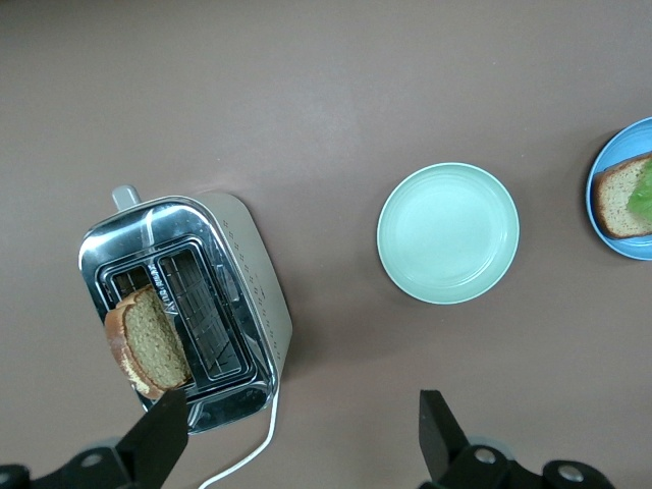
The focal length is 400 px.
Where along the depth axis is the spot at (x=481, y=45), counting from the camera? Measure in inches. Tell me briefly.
It's roughly 20.7 inches from the lens.
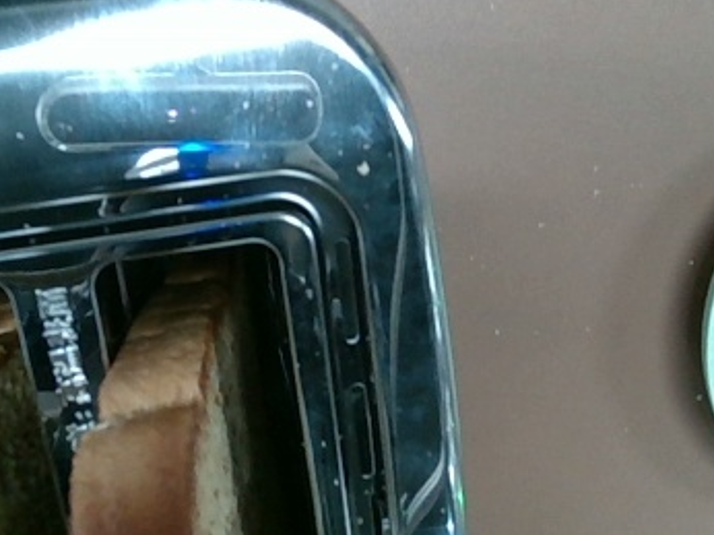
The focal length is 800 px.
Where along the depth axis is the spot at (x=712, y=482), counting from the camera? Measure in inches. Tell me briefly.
It's roughly 15.9 inches from the lens.
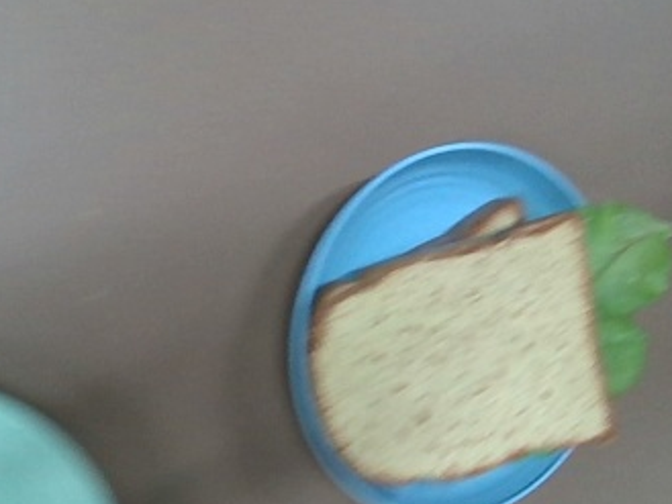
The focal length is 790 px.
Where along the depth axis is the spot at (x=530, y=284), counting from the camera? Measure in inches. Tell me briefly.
It's roughly 15.5 inches from the lens.
